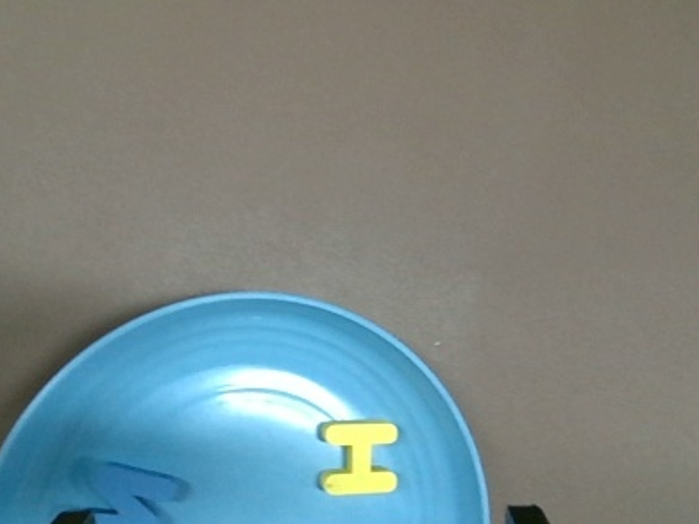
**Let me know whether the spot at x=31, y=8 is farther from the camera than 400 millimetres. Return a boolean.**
false

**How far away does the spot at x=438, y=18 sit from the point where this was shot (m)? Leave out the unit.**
0.326

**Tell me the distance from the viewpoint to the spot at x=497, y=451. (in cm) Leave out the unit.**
31.6

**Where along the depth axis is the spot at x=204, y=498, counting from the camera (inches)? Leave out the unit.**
10.9

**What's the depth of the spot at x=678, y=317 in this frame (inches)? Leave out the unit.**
13.7

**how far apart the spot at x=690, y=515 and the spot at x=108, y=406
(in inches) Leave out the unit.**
11.1

